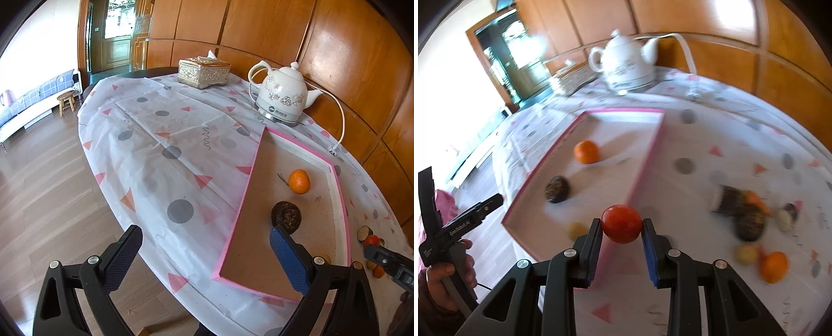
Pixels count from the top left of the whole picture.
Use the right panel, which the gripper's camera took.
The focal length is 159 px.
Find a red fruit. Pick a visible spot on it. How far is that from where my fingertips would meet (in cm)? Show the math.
Where the fingertips would meet: at (623, 224), depth ~ 12.9 cm
Red fruit: at (622, 223), depth ~ 10.5 cm
Forward = object depth - fingertip depth = 10.5 - 12.9 = -2.4 cm
Right of the fingertips ~ -0.1 cm
Down from the fingertips ~ -0.7 cm
Distance = sqrt(forward**2 + right**2 + down**2) = sqrt((-2.4)**2 + (-0.1)**2 + (-0.7)**2) = 2.5 cm
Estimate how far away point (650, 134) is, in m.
0.271
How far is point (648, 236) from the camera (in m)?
0.091
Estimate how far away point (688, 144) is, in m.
0.242
